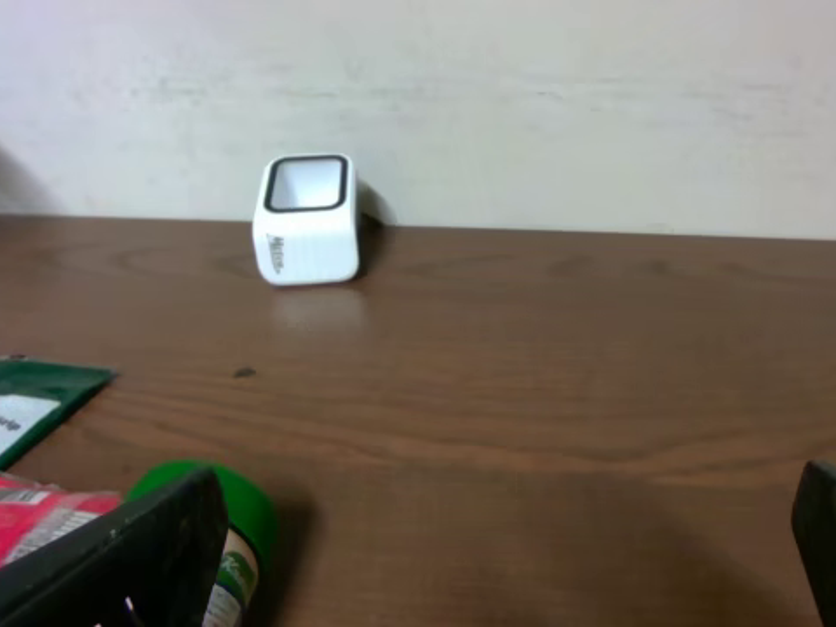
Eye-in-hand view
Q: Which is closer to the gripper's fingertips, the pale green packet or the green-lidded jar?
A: The green-lidded jar.
